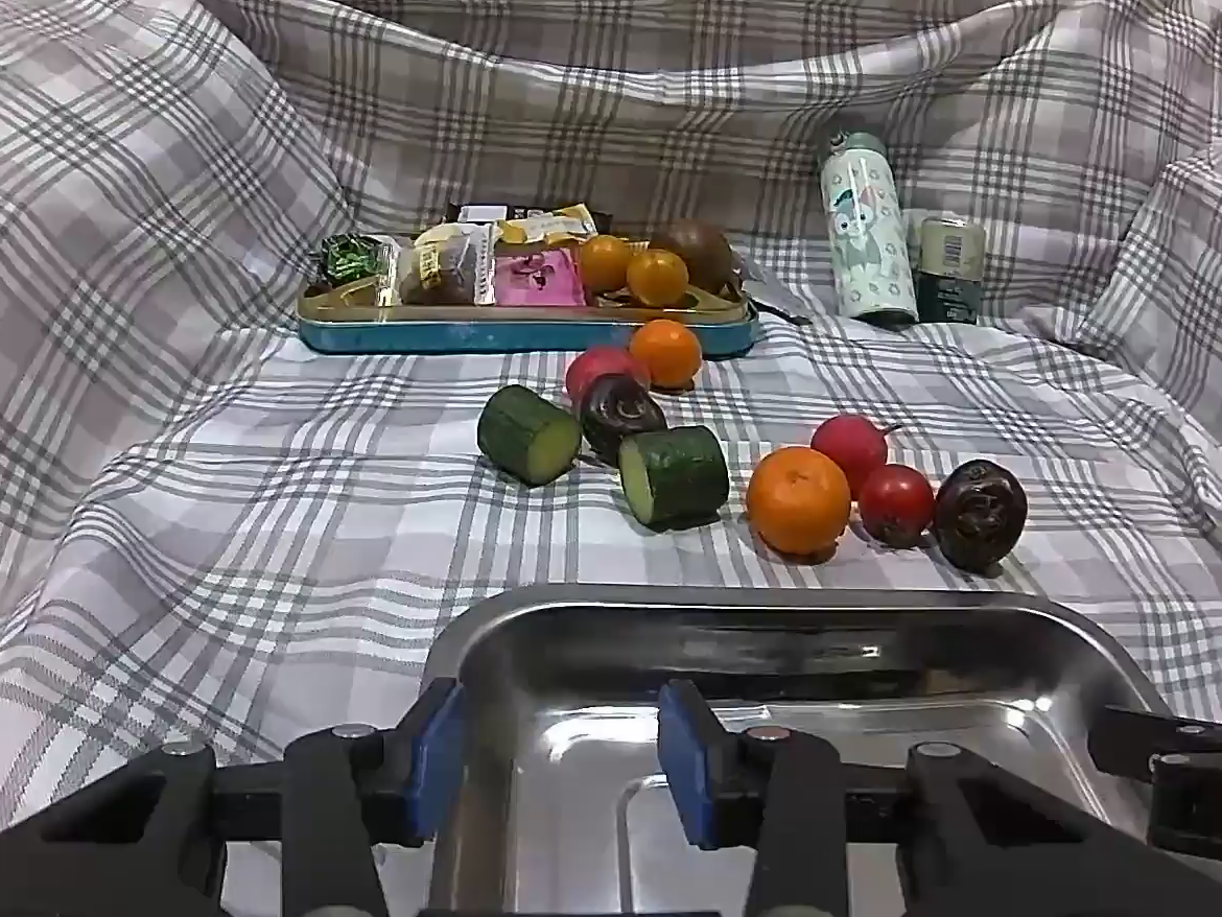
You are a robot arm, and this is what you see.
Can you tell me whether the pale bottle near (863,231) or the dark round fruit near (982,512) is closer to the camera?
Going with the dark round fruit.
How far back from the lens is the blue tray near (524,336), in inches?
Around 18.3 inches.
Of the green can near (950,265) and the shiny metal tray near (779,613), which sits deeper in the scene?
It's the green can.
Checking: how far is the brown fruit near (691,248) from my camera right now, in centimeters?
49.8 centimeters or so.
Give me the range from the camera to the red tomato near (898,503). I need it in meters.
About 0.303 meters from the camera.
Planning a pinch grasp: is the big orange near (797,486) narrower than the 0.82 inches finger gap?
No
